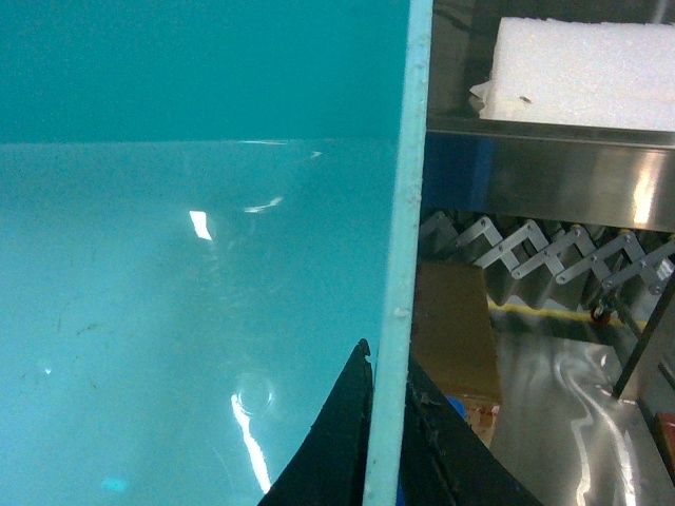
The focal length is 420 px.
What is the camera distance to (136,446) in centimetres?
15.9

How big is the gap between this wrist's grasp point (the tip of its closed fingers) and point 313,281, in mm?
69

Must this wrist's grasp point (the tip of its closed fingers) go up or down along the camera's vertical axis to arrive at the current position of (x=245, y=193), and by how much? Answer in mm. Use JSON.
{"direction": "up", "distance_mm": 53}

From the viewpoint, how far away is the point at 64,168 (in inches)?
7.84

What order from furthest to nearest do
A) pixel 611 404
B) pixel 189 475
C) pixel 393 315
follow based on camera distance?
pixel 611 404
pixel 189 475
pixel 393 315

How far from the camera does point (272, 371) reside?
15.9 centimetres

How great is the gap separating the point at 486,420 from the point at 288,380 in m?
0.76

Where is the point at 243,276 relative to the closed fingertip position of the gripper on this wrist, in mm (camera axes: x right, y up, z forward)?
(-49, 18, 68)

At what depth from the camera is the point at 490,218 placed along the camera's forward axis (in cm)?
112.5

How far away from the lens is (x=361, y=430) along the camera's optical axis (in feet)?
0.24

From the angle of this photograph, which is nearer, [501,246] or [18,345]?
[18,345]

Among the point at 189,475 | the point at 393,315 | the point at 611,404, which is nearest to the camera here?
the point at 393,315

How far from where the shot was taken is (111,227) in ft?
0.61

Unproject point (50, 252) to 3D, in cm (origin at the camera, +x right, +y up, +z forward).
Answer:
(-13.0, 0.5, 18.6)

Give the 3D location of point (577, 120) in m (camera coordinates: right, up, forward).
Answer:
(0.200, 0.123, 0.357)

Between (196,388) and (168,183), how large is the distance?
0.09 meters

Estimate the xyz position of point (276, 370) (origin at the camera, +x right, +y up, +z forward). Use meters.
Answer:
(-0.025, -0.040, 0.158)

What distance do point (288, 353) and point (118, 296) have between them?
7.7cm

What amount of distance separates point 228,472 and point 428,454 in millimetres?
108

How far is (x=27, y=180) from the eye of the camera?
19.9cm

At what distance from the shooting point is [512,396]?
103.1cm

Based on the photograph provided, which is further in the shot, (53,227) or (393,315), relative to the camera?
(53,227)

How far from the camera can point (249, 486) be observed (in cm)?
15.0

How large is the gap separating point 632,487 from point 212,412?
1007mm

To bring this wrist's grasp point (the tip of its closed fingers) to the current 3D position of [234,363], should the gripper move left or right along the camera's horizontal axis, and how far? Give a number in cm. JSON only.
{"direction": "left", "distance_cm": 5.0}

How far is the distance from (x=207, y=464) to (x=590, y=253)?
4.036 feet
